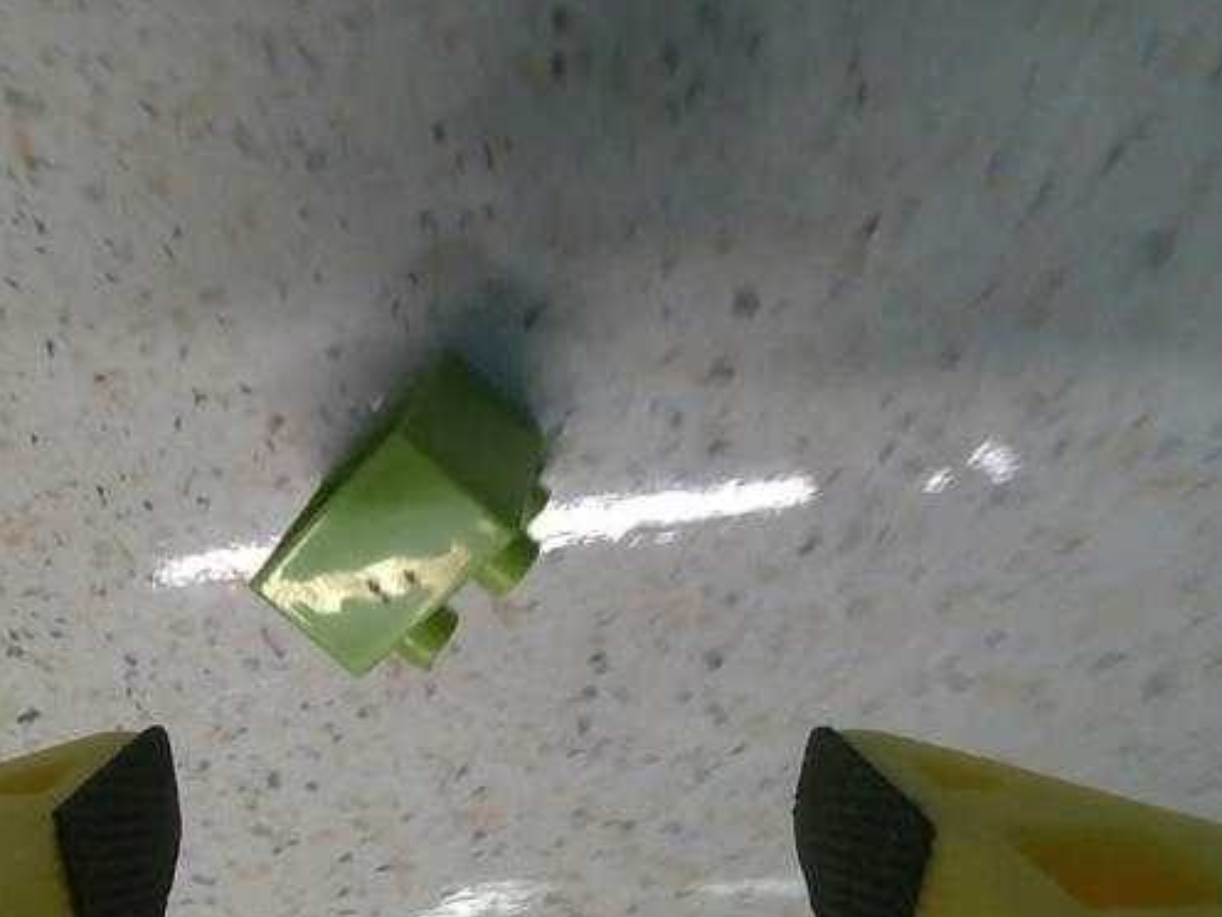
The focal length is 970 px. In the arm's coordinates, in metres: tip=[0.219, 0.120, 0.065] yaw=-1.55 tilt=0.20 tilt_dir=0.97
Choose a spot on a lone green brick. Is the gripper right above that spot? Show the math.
Lone green brick: at (407, 518)
Going straight down, the gripper lands at: (546, 521)
Offset right in the image ~ -0.014 m
Offset up in the image ~ 0.014 m
Image right, in the arm's axes = (cos(yaw), sin(yaw)) = (cos(-1.55), sin(-1.55)) = (0.021, -1.000)
Image up, in the arm's axes = (-sin(yaw), cos(yaw)) = (1.000, 0.021)
Move = offset right * image right + offset up * image up = -0.014 * (0.021, -1.000) + 0.014 * (1.000, 0.021) = (0.014, 0.014) m
Goal = tip + move = (0.219, 0.120) + (0.014, 0.014) = (0.233, 0.134) m
Distance to move = sqrt(0.014**2 + 0.014**2) = 0.01980 m
Lined up (within 0.02 m)? 0.01980 < 0.02, so yes
